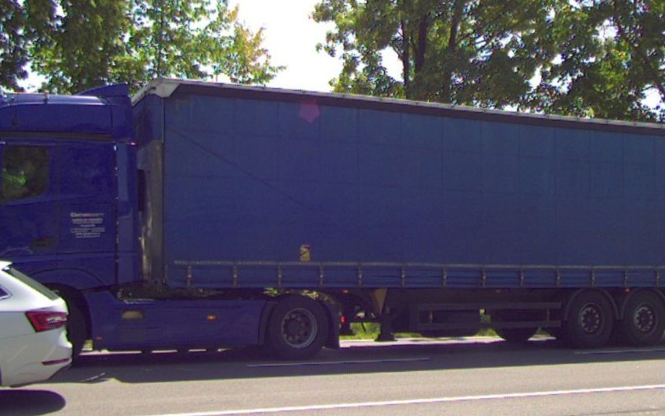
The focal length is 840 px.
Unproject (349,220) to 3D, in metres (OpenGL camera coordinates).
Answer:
(0.27, -0.19, -13.28)

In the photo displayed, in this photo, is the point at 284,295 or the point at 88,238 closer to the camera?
the point at 88,238

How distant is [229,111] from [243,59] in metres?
11.2

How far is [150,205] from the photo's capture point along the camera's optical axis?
11931 millimetres

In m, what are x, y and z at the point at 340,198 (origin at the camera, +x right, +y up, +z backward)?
(0.11, 0.14, -13.23)

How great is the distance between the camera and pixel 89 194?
11.6 m

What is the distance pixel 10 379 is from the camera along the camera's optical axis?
7.85 metres

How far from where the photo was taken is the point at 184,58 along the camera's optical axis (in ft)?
71.1

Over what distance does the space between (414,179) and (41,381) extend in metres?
7.46

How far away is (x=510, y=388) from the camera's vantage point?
937 centimetres

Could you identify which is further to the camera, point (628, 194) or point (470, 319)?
point (628, 194)

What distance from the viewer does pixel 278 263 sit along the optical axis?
1269cm

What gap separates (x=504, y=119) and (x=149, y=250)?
6.62 metres

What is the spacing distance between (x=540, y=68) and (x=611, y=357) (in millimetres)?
15082

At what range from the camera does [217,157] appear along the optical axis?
40.7 ft

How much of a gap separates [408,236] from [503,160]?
2.30m

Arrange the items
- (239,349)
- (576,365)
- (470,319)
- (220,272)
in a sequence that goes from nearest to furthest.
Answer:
(576,365), (220,272), (239,349), (470,319)

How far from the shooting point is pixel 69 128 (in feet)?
38.0

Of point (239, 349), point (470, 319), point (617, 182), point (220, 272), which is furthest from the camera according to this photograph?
point (617, 182)

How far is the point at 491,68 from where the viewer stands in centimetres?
2398

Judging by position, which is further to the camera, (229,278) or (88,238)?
(229,278)

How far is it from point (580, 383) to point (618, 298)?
6443mm

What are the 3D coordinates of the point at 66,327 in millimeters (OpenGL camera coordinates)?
(-2580, -1113, -7992)
